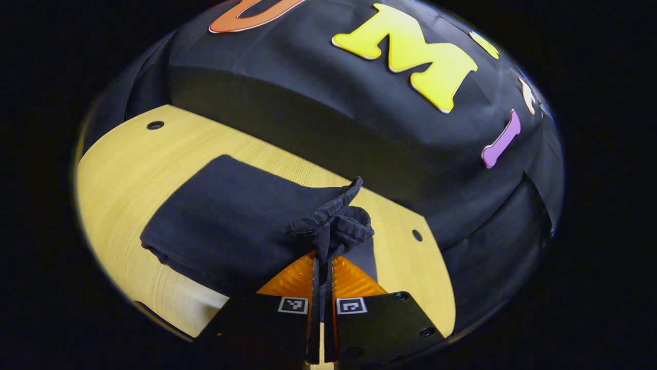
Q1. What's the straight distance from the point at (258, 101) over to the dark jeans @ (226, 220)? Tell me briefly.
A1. About 0.316 metres.

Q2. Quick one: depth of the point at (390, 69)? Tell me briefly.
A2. Depth: 0.250 metres.

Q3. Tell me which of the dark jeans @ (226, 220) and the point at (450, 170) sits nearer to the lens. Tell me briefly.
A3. That's the dark jeans @ (226, 220).

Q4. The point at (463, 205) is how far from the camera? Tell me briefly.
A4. 0.540 metres from the camera.

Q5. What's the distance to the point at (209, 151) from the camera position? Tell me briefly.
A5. Roughly 0.291 metres.

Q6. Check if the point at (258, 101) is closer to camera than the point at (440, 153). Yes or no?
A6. yes

